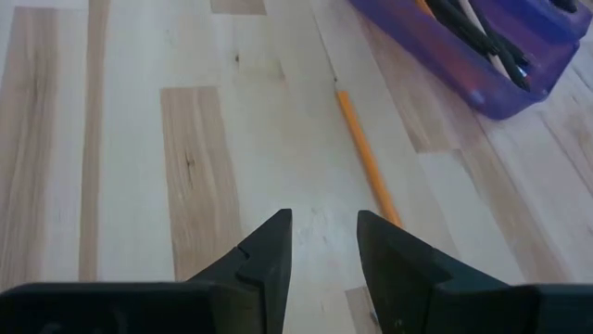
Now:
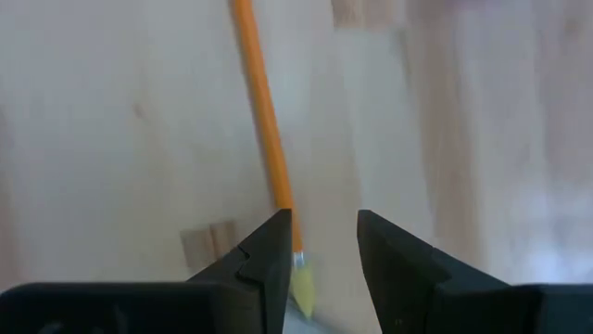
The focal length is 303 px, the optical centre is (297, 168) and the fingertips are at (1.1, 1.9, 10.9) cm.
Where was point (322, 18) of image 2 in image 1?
[407, 149]
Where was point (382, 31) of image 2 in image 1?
[445, 151]
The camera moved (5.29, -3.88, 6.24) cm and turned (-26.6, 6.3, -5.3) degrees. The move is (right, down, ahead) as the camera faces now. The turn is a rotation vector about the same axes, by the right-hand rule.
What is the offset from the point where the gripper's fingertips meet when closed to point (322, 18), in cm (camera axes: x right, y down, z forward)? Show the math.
In image 1: (407, 149)
Lens distortion: small
With the camera's turn undone = (407, 149) rotated by (26.6, -6.3, 5.3) degrees = (391, 6)
Disparity in x = 391 − 322 = 69 px
Pixels from centre = 391 − 297 = 94 px
Depth = (focal length × move right − pixels from centre × move ahead) ÷ disparity = (303 × 5.29 − 94 × 6.24) ÷ 69 = (1602.87 − 586.56) ÷ 69 = 1016.31 ÷ 69 = 14.7 cm
Right of the camera = (x − centre x) × depth ÷ focal length = (322 − 297) × 14.7 ÷ 303 = 1.2 cm
Down from the camera = (y − centre y) × depth ÷ focal length = (18 − 168) × 14.7 ÷ 303 = -7.3 cm
Offset = (right, down, depth) − fingertips = (1.2, -7.3, 14.7) − (1.1, 1.9, 10.9) = (0.1, -9.2, 3.8) cm
Would closing now pinch that exact spot? no
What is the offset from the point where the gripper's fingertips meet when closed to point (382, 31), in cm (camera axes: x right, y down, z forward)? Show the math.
In image 1: (445, 151)
Lens distortion: small
With the camera's turn undone = (445, 151) rotated by (26.6, -6.3, 5.3) degrees = (430, 14)
Disparity in x = 430 − 382 = 48 px
Pixels from centre = 430 − 297 = 133 px
Depth = (focal length × move right − pixels from centre × move ahead) ÷ disparity = (303 × 5.29 − 133 × 6.24) ÷ 48 = (1602.87 − 829.92) ÷ 48 = 772.95 ÷ 48 = 16.1 cm
Right of the camera = (x − centre x) × depth ÷ focal length = (382 − 297) × 16.1 ÷ 303 = 4.5 cm
Down from the camera = (y − centre y) × depth ÷ focal length = (31 − 168) × 16.1 ÷ 303 = -7.3 cm
Offset = (right, down, depth) − fingertips = (4.5, -7.3, 16.1) − (1.1, 1.9, 10.9) = (3.4, -9.2, 5.2) cm
Would closing now pinch that exact spot? no
